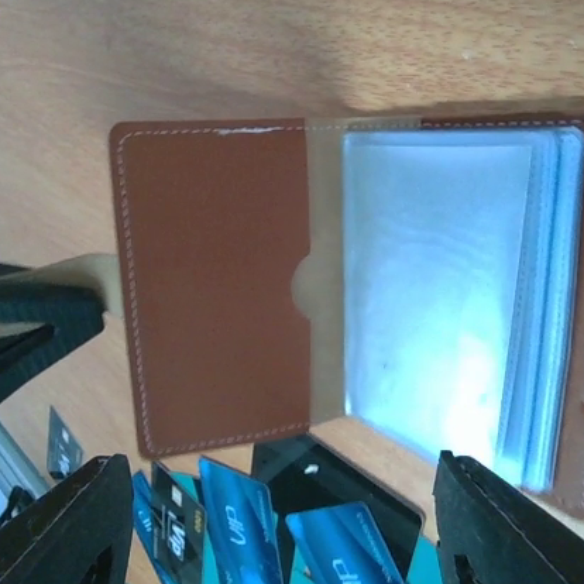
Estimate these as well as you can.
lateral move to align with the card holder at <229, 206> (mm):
left 16
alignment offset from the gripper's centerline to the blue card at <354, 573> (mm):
right 29, down 128
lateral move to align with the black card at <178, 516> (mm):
left 61
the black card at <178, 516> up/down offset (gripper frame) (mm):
down 189
